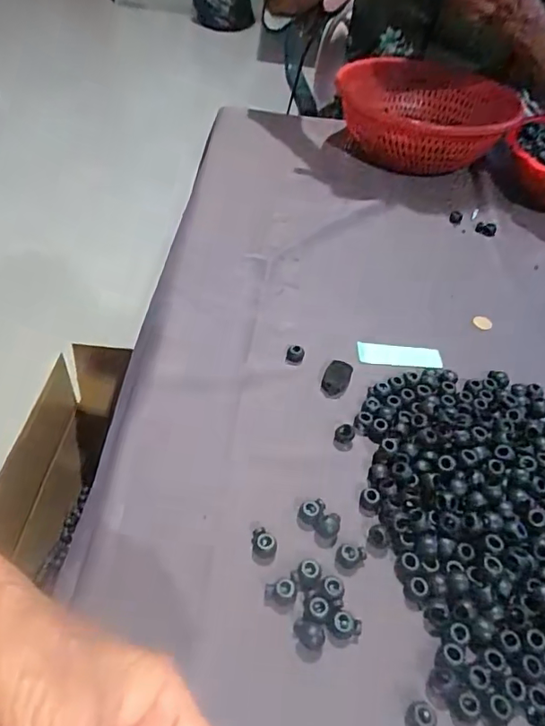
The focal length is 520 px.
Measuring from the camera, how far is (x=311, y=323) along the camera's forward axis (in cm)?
50.8

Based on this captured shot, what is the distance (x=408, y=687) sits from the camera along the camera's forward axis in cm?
30.4

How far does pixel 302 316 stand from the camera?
514 millimetres

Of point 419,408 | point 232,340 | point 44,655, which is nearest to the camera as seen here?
point 44,655

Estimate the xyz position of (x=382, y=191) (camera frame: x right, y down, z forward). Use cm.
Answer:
(15.8, -24.6, 74.3)

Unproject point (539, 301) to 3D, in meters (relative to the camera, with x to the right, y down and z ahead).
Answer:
(0.301, -0.069, 0.584)

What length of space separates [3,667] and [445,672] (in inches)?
9.31

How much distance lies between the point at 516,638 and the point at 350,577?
104 millimetres

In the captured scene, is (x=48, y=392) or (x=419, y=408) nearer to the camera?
(x=419, y=408)

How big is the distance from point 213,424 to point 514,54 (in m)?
0.672

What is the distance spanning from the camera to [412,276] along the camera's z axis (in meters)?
0.565

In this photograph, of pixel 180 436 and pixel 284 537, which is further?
pixel 180 436

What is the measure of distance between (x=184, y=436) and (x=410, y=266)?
322 millimetres

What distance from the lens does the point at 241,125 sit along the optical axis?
80.4cm

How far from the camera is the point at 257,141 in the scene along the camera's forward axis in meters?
0.800

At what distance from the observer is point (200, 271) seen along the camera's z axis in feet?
1.815

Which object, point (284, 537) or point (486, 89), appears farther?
point (486, 89)

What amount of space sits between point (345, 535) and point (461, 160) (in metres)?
0.592

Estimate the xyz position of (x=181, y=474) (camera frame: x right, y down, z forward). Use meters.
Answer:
(-0.066, 0.082, 0.378)

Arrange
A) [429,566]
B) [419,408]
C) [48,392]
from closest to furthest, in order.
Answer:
[429,566]
[419,408]
[48,392]

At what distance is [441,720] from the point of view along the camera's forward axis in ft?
0.959

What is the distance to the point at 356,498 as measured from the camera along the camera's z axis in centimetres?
38.1

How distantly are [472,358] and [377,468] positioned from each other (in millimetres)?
223
